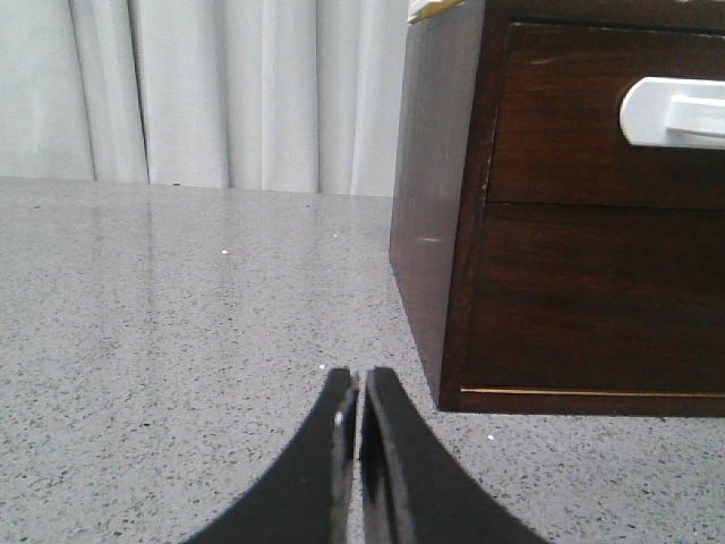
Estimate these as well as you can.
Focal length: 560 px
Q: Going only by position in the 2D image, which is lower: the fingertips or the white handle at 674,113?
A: The fingertips.
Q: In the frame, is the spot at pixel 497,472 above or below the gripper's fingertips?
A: Below.
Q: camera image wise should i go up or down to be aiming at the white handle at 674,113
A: Up.
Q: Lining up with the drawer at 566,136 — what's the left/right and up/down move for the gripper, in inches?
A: Right 3.8 inches, up 1.2 inches.
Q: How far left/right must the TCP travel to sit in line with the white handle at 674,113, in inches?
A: Right 5.5 inches.
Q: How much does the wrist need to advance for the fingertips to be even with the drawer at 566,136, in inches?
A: 6.3 inches.
